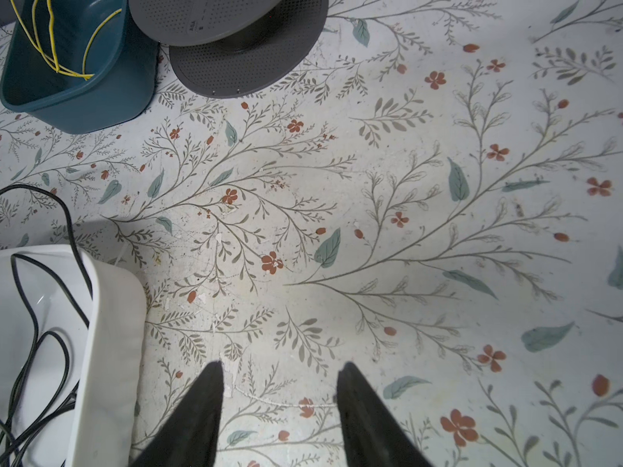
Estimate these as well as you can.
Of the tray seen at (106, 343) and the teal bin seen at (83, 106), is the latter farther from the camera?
Yes
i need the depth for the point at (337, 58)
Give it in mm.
265 mm
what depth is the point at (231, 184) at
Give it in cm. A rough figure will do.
25 cm
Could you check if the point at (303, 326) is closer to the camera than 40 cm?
Yes
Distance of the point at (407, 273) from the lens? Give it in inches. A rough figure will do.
8 in
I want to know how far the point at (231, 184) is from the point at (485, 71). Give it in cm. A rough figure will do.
24 cm
